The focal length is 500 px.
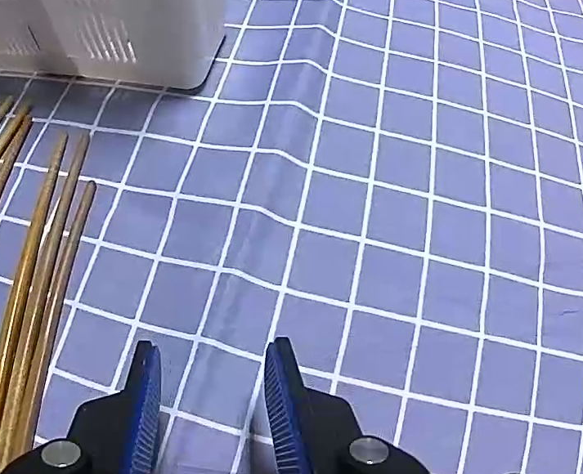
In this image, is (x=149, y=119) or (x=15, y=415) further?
(x=149, y=119)

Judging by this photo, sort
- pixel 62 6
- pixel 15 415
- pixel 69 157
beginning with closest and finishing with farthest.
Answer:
pixel 15 415 < pixel 62 6 < pixel 69 157

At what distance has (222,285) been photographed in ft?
0.622

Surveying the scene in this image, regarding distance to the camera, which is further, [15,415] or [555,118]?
[555,118]

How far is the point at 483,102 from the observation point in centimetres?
23.5

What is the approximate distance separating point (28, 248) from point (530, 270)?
0.212 m

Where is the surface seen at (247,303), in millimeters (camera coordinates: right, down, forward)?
(-16, 25, 187)

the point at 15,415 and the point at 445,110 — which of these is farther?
the point at 445,110

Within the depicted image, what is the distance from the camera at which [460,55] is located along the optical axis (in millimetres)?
250

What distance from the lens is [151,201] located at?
205 mm

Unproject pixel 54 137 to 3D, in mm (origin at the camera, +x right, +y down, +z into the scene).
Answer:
(-113, -49, 220)

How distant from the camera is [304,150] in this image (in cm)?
21.8

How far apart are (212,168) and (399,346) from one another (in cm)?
10.6

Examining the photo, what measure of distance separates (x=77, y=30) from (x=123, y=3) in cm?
3.4

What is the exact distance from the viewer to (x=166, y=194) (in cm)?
20.7

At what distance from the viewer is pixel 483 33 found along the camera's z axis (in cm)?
25.9

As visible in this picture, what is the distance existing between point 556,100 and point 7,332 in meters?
0.288

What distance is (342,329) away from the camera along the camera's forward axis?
0.184 meters

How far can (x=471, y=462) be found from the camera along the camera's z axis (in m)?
0.163

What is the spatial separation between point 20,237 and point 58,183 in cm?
3.1

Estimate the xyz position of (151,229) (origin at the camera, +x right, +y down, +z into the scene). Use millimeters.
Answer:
(-57, -3, 200)

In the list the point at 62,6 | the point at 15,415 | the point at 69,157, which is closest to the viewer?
the point at 15,415

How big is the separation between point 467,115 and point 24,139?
217 millimetres
